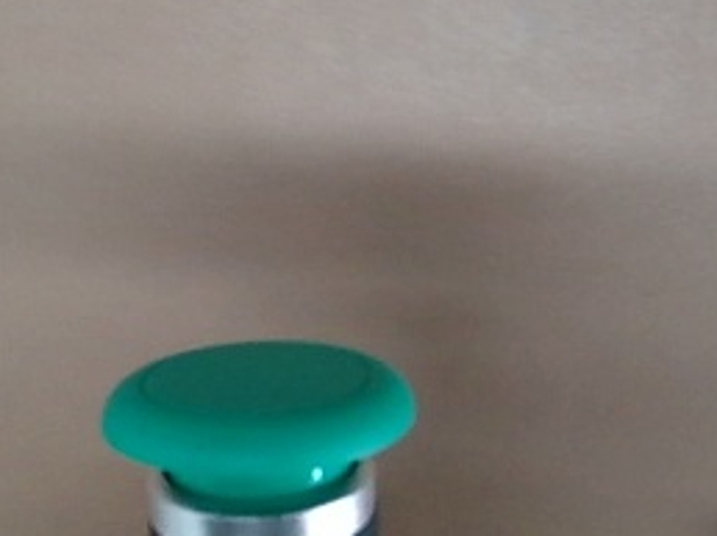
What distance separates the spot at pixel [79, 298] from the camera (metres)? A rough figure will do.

0.29 m

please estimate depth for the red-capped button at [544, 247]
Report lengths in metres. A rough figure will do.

not in frame

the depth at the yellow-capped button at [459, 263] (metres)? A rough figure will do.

yellow-capped button not visible

